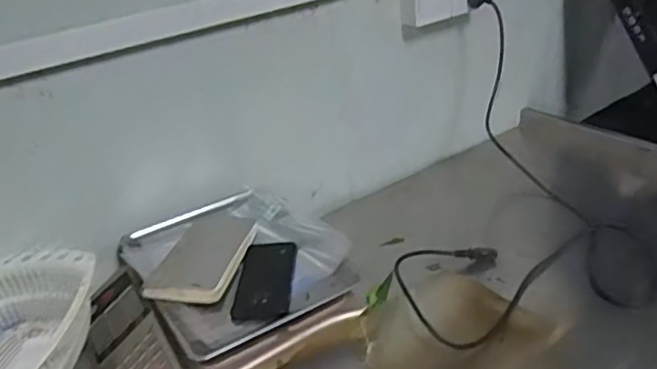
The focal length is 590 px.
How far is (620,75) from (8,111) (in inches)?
52.41

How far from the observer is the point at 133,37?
2.854 feet

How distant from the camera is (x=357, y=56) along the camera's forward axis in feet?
3.533

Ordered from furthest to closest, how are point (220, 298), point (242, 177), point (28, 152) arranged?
point (242, 177)
point (28, 152)
point (220, 298)

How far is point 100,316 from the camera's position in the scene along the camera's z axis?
33.46 inches

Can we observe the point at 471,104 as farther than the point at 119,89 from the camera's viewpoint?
Yes

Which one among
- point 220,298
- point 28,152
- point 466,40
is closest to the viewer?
point 220,298

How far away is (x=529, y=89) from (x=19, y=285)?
3.578 feet

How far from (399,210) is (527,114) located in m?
0.454

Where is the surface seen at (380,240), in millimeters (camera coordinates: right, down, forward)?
(90, 97, 1017)

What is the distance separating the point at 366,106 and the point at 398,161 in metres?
0.138

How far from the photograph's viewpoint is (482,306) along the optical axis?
85.7 cm

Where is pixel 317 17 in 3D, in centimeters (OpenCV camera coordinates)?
(-2.0, -28.8, 102.1)

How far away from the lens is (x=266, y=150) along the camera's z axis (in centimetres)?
105.4

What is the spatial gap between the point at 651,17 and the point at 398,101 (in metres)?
0.511

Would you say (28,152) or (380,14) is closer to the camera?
(28,152)

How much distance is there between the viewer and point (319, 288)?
29.91 inches

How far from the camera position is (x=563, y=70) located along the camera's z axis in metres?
1.377

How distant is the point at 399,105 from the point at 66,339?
710mm

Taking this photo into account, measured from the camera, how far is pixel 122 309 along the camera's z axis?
0.844 meters

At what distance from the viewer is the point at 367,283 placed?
0.905 meters

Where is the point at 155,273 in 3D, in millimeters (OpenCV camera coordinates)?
(-230, 118, 786)
